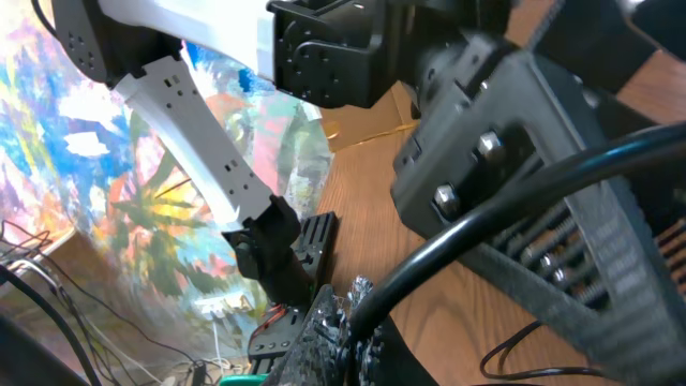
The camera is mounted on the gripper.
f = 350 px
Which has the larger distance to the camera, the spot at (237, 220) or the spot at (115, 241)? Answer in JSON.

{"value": "spot at (115, 241)"}

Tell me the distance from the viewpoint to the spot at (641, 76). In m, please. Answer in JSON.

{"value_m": 0.69}

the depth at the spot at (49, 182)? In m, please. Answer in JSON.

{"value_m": 1.31}

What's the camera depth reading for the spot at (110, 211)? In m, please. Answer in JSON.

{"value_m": 1.31}

